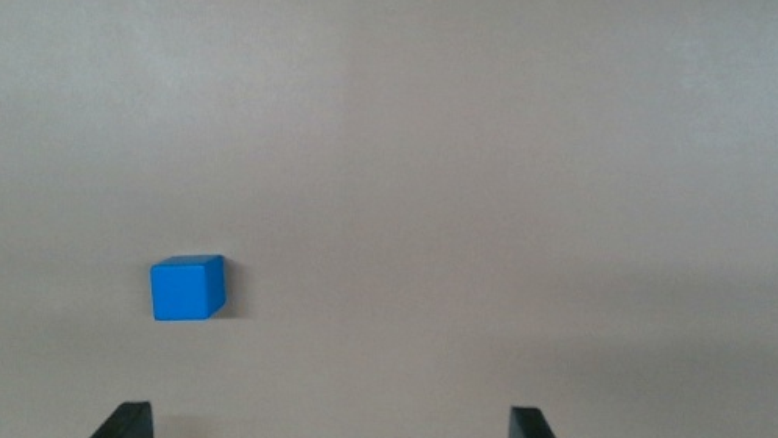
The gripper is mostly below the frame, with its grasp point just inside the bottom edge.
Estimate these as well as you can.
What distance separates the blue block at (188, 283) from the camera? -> 51.6 cm
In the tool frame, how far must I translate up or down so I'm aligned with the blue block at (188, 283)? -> down 5.2 cm
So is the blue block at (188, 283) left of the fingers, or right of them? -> left
